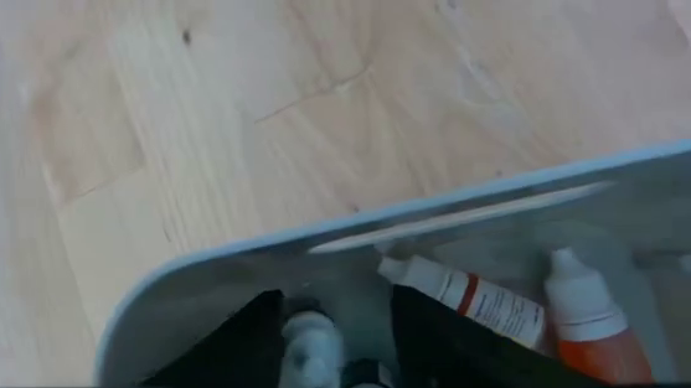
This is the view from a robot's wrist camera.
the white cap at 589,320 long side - 2.6 centimeters.
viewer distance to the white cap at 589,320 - 10.5 centimeters.
